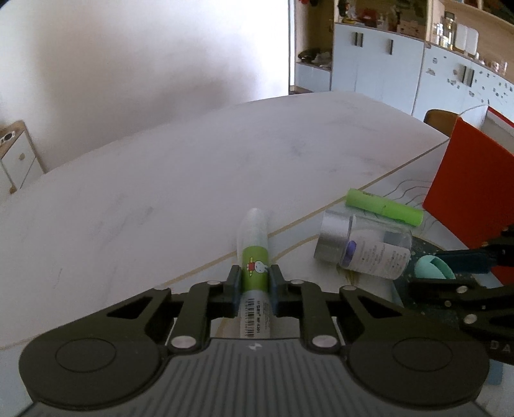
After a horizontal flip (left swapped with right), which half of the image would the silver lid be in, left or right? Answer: Left.
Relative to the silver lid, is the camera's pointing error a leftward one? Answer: Yes.
